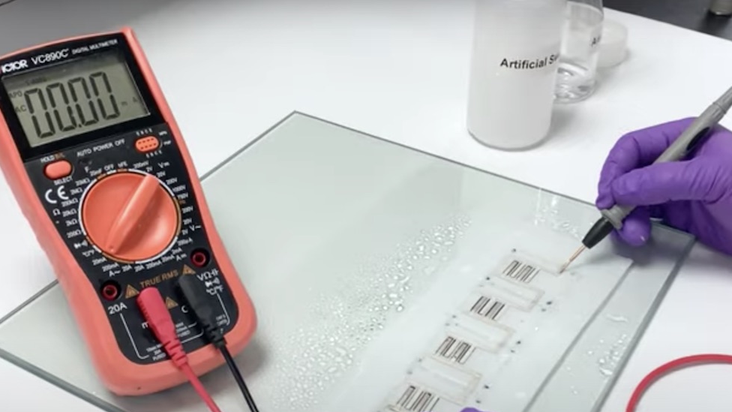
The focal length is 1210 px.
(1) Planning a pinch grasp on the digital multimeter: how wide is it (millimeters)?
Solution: 84mm
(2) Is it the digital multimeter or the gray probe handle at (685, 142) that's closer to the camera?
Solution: the digital multimeter
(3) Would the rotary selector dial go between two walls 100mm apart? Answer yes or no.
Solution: yes
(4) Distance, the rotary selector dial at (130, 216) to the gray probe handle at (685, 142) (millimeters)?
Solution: 319mm
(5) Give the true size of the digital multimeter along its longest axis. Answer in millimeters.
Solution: 179mm
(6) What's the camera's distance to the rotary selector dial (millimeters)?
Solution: 597mm
